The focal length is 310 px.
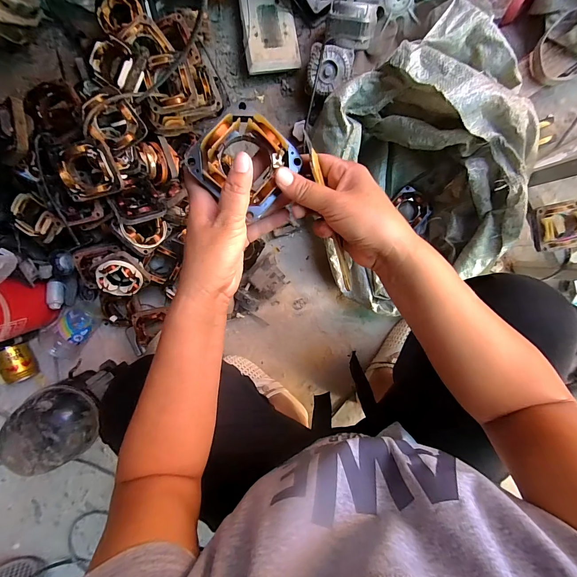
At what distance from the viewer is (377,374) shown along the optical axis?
0.666 meters

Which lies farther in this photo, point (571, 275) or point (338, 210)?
point (571, 275)

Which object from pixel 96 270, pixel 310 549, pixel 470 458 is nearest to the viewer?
pixel 310 549

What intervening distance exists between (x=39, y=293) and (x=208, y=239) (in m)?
0.596

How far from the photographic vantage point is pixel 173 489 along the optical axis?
0.267 metres

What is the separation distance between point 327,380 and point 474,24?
73.7cm

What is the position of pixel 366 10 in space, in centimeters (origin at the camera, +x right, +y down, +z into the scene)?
(13.6, -48.3, 53.7)

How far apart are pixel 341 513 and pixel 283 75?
74.0cm

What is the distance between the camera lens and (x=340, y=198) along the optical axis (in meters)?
0.256

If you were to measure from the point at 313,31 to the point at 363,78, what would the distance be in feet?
0.706

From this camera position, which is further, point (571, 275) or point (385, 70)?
point (571, 275)

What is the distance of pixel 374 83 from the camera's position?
1.707ft

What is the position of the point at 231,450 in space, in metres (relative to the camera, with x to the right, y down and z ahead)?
(-0.071, 0.205, 0.390)

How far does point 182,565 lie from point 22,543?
3.080 feet

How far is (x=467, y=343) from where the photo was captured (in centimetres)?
26.8

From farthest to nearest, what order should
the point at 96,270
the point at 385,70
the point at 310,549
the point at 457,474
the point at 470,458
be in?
the point at 96,270, the point at 385,70, the point at 470,458, the point at 457,474, the point at 310,549

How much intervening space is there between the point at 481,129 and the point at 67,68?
0.796m

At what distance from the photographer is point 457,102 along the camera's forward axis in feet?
1.478

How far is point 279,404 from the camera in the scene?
2.063ft

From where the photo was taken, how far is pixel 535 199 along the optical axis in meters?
0.563

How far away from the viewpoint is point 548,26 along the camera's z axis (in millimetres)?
581

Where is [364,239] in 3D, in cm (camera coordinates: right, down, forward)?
(6.4, -4.1, 26.0)
